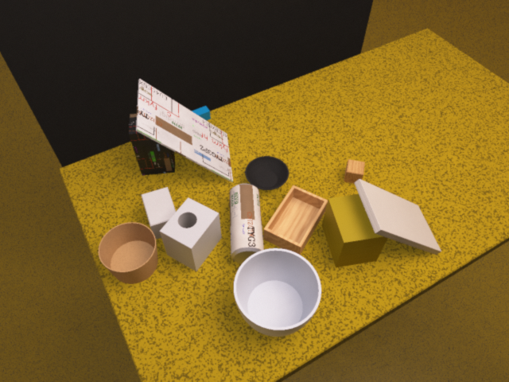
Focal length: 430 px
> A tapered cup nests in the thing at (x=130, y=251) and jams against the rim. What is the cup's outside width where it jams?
86 mm
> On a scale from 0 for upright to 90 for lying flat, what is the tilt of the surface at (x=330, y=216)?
1°
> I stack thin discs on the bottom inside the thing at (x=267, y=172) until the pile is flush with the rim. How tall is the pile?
19 mm
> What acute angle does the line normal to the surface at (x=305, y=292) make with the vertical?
70°
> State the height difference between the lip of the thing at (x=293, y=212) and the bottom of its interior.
28 mm
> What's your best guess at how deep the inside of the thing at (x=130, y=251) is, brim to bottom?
47 mm
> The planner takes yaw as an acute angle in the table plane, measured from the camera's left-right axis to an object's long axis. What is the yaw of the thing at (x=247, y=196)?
87°
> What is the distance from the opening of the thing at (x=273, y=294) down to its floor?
69 mm
